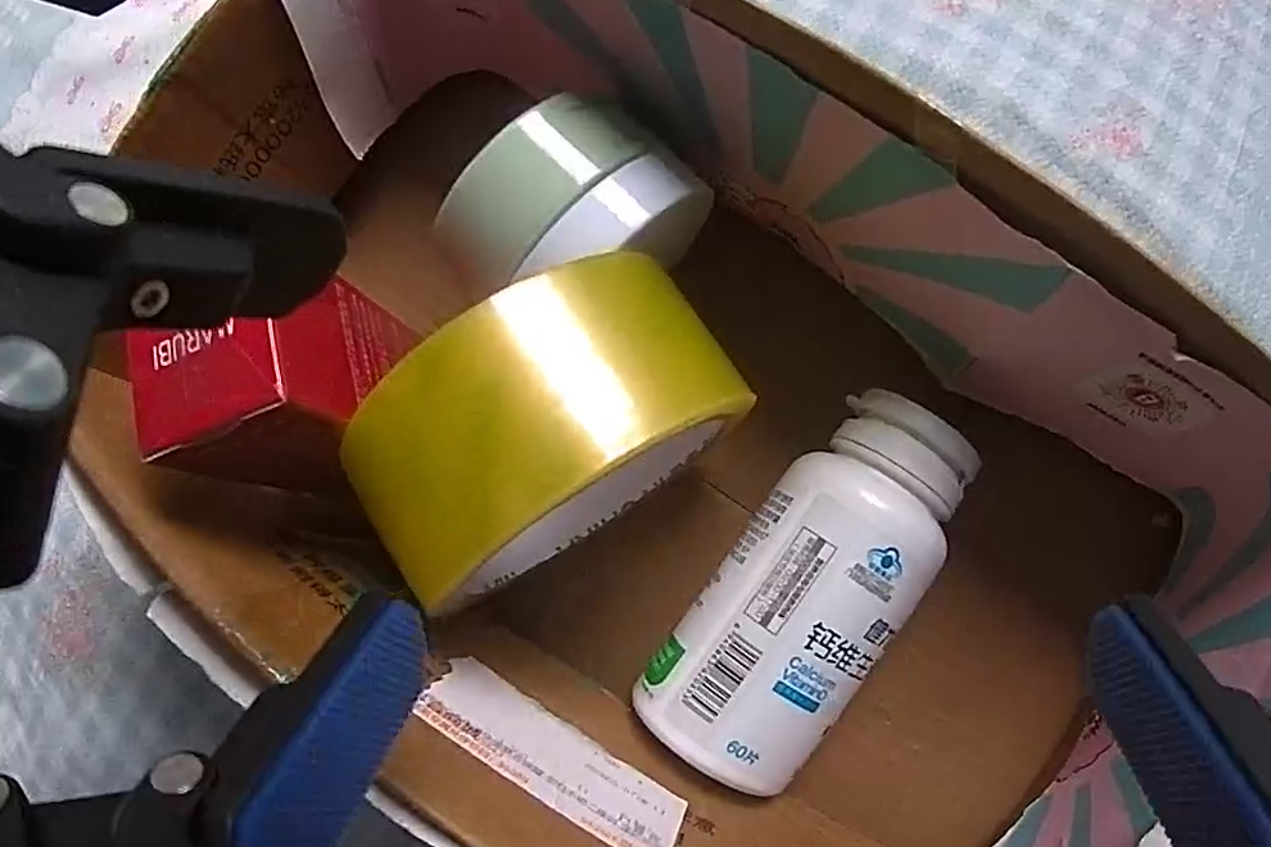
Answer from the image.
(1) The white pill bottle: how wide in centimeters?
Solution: 5 centimetres.
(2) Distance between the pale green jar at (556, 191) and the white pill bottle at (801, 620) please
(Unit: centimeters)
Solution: 12 centimetres.
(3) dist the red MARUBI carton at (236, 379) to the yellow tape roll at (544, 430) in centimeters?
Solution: 6 centimetres.
